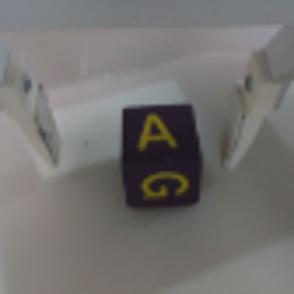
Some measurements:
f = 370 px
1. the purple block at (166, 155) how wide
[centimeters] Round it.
3 cm, roughly.
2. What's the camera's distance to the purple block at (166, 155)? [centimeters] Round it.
Around 15 cm.
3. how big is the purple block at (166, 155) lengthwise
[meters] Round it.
Roughly 0.05 m.
